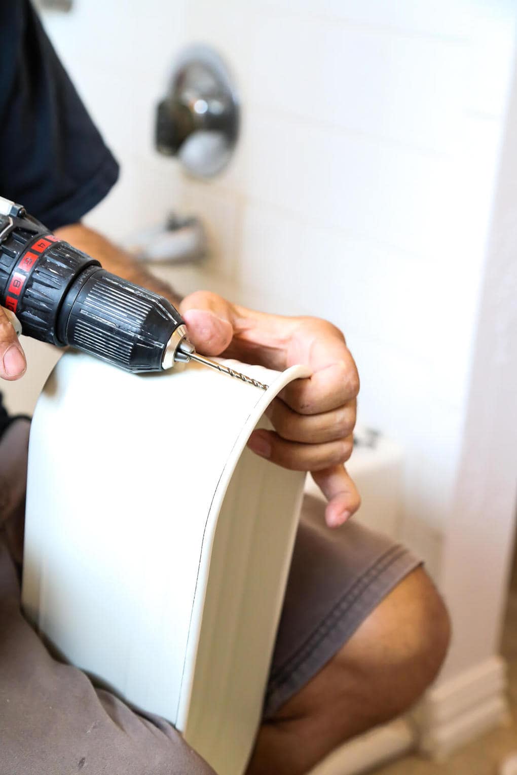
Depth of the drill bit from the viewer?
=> 667 millimetres
